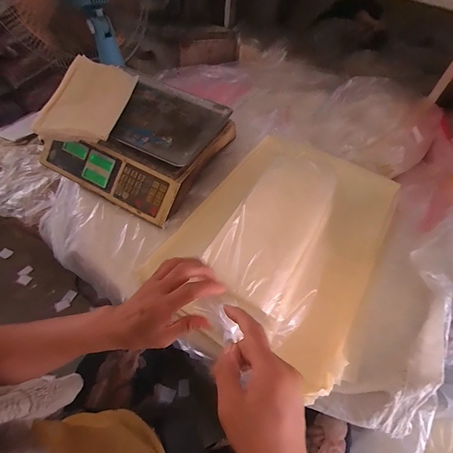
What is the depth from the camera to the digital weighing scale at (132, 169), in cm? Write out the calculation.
Opposite edges: (43, 140), (177, 211)
Real size across the view ≈ 35.2 cm
Apparent size = sqrt((177 - 43)^2 + (211 - 140)^2) = 152 px
Focal length ≈ 270 px
Depth = focal length * real size / apparent size = 270 * 35.2 / 152 = 62.5 cm
